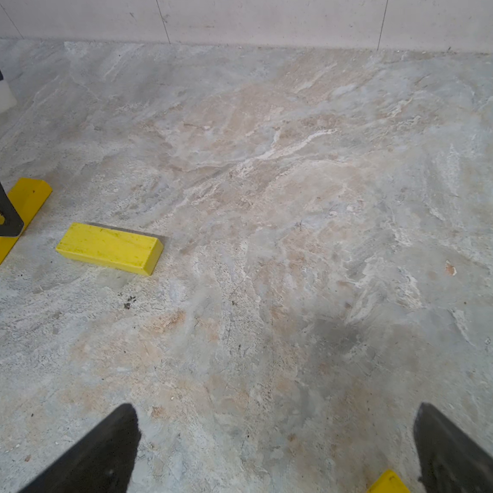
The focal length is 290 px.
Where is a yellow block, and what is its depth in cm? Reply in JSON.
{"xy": [128, 252], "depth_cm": 24.7}
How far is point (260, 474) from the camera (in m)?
0.175
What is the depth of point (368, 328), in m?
0.211
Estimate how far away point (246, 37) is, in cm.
43.0
